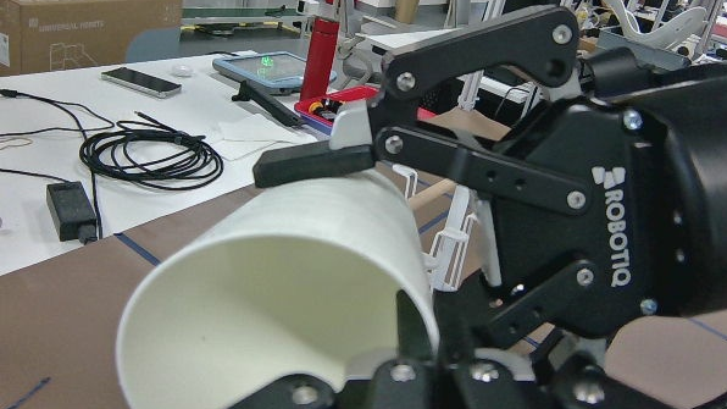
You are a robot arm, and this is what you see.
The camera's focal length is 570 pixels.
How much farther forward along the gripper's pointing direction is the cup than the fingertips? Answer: 1.5 in.
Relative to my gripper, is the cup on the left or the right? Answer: Left.
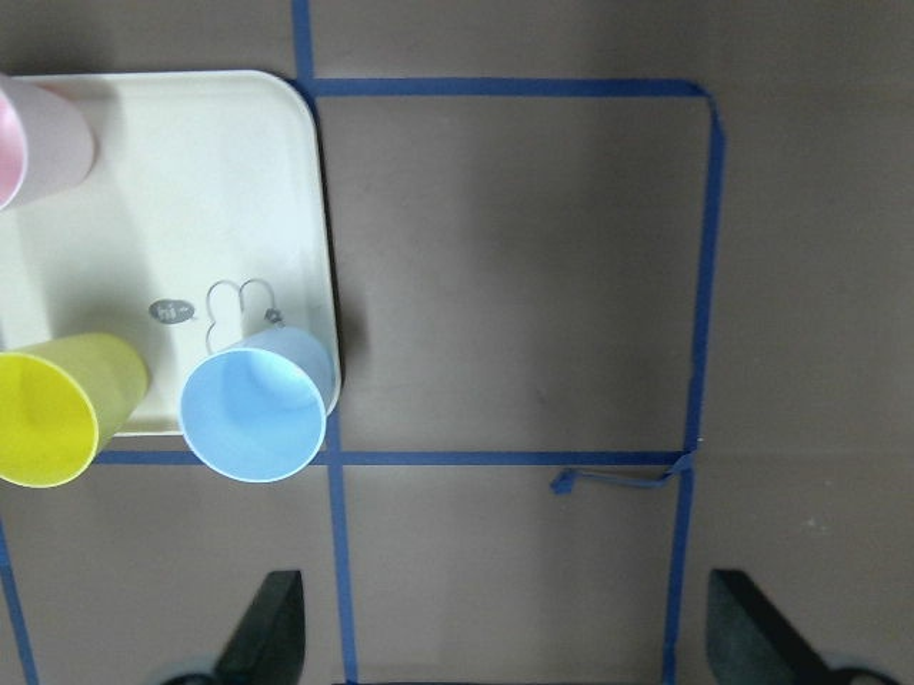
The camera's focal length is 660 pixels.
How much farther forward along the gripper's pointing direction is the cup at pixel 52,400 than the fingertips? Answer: 9.4 in.
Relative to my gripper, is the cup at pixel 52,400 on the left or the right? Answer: Left.
